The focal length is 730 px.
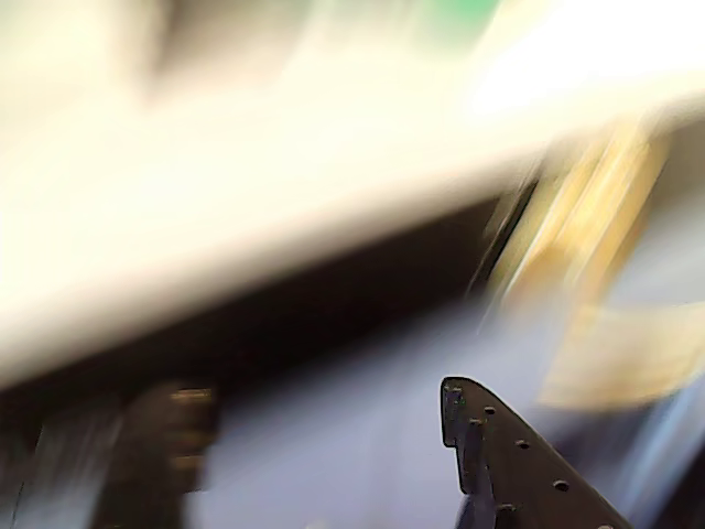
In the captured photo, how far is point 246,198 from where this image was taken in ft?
0.622
